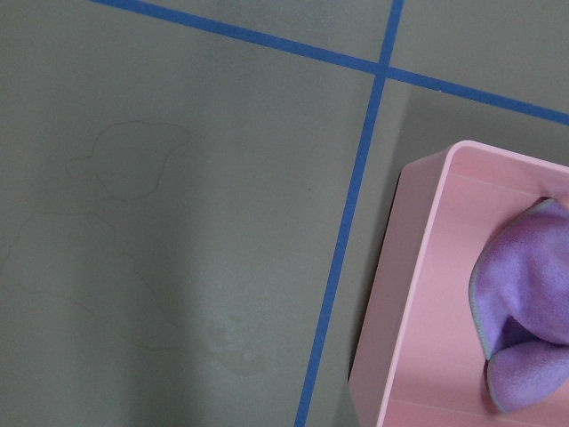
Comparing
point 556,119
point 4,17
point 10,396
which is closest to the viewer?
point 4,17

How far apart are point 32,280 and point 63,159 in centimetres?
10.9

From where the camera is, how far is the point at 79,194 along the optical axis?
1.166ft

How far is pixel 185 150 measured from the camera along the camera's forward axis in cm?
36.1

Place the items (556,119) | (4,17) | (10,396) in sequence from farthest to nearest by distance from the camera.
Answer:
1. (556,119)
2. (10,396)
3. (4,17)

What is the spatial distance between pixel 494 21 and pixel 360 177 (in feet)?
0.623

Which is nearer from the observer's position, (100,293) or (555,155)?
(100,293)

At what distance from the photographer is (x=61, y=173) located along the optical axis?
352mm

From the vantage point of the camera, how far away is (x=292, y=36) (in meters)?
0.361

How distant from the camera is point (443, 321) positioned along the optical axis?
0.395 metres

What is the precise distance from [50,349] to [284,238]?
23.0cm

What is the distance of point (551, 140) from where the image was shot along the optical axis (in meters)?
0.393

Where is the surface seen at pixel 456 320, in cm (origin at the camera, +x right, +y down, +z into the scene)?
(16.5, 10.5, 39.7)

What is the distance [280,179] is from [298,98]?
2.90 inches

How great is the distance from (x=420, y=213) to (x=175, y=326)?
234 millimetres

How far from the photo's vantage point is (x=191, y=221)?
0.367m

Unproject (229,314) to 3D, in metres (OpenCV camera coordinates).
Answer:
(-0.051, 0.094, 0.377)

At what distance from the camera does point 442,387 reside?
1.314ft

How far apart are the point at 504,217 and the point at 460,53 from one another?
0.522 ft

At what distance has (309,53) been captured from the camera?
1.194ft

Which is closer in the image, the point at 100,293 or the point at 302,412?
the point at 100,293

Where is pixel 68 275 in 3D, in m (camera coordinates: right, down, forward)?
(-0.190, 0.055, 0.360)

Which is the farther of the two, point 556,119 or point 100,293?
point 556,119
